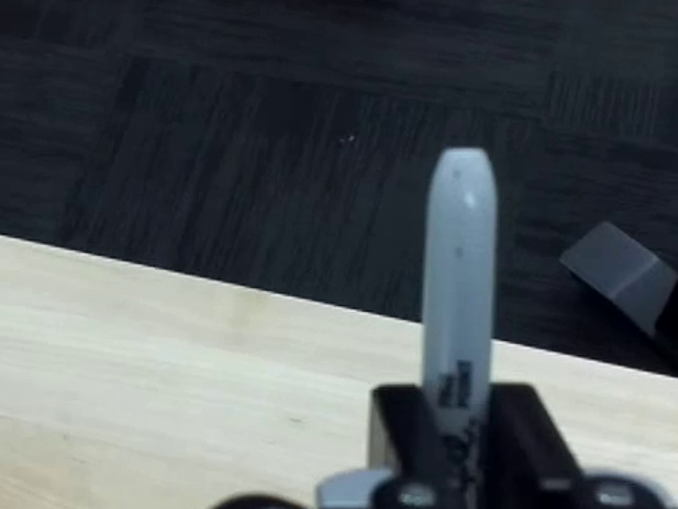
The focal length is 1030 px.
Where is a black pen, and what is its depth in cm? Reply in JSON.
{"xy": [462, 292], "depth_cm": 16.0}
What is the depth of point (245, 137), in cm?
140.3
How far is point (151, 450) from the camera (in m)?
0.343
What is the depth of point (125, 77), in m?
1.474
